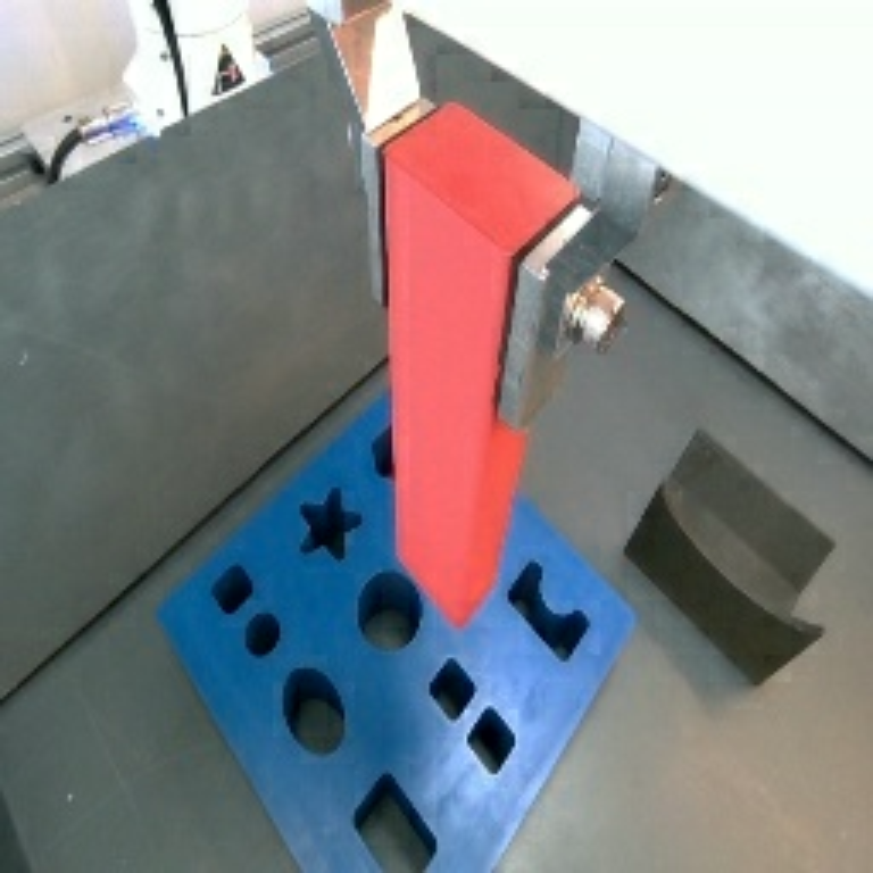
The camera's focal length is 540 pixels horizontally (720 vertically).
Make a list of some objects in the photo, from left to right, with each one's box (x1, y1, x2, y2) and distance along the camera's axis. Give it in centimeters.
- blue shape sorter board: [160, 399, 634, 873], 31.8 cm
- dark gray curved block: [624, 433, 832, 682], 44.4 cm

